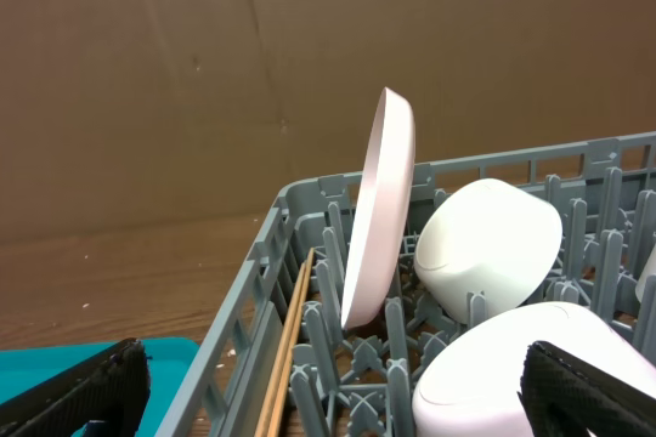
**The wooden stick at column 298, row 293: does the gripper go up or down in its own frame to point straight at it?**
down

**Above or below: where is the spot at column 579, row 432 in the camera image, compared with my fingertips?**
below

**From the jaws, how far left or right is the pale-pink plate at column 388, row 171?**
2.9 centimetres right

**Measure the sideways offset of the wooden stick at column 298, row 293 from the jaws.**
3.7 centimetres left

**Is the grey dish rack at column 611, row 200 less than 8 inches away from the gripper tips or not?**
no

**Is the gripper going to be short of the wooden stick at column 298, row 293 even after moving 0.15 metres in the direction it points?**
yes

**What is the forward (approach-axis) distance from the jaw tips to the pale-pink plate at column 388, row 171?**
about 14.1 centimetres

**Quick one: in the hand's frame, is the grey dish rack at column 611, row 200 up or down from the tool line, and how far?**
6.9 centimetres down

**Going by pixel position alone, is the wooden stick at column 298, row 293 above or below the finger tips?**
above

